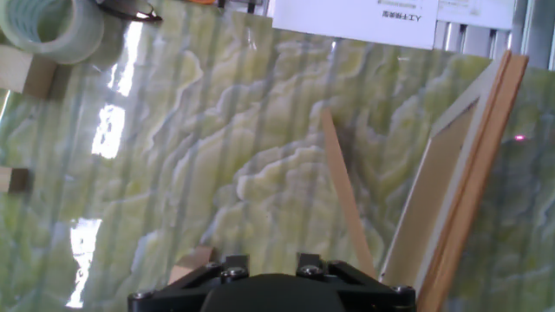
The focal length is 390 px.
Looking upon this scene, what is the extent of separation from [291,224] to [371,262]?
0.505 feet

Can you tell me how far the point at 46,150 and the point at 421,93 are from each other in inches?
19.36

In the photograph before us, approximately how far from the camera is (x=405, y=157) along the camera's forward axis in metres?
0.507

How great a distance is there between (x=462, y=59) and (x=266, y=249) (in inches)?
13.93

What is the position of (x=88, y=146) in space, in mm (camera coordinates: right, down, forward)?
(-247, -7, 509)

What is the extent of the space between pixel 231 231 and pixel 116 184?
6.29 inches

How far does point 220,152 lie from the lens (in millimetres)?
508

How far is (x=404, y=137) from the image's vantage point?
50.8 centimetres

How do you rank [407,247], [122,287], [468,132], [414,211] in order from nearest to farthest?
[468,132] → [407,247] → [414,211] → [122,287]

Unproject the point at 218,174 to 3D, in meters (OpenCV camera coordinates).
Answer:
(-0.079, 0.029, 0.506)

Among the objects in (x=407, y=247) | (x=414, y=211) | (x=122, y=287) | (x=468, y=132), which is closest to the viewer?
(x=468, y=132)

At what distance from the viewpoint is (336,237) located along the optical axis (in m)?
0.501

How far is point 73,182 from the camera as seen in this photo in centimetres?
50.6

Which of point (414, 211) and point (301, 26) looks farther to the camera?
point (301, 26)

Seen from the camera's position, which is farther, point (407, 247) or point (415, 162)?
point (415, 162)

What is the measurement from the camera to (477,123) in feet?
0.850

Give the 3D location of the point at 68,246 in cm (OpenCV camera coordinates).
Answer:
(-27.0, 12.0, 50.1)

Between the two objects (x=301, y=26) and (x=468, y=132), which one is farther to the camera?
(x=301, y=26)

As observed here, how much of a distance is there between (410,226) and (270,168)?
18.9 cm

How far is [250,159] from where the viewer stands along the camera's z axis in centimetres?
50.7

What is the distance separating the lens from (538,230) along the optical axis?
0.501 meters

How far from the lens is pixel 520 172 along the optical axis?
0.505 meters

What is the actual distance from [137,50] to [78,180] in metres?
0.185
